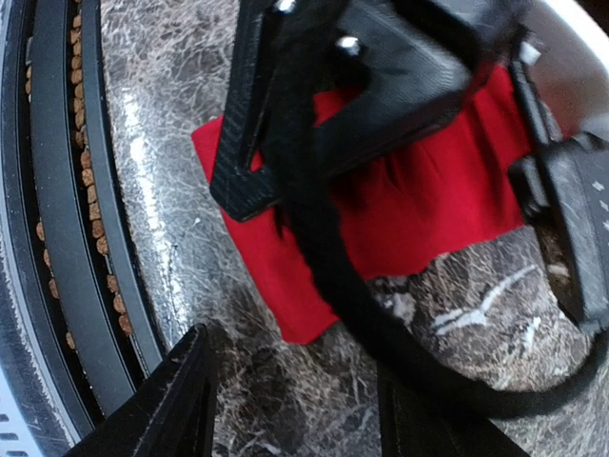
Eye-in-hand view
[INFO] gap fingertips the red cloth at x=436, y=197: 7.9 cm
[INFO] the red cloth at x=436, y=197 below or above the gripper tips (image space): above
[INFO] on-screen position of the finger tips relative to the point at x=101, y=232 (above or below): below
